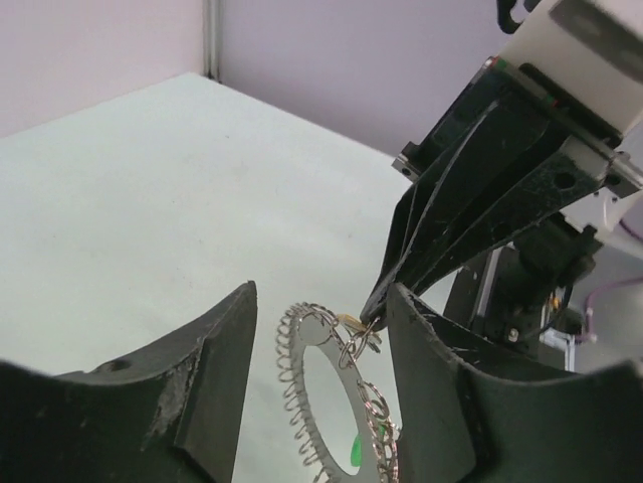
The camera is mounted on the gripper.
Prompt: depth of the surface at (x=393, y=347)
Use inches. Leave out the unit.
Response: 5.4

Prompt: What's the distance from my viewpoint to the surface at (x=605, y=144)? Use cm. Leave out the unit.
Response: 14.8

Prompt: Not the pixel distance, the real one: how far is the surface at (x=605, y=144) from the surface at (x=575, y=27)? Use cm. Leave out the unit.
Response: 6.1

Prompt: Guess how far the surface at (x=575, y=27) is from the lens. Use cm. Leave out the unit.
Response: 10.6

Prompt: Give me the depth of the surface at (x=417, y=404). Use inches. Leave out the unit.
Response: 4.0

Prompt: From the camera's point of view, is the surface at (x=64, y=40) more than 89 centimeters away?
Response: No.

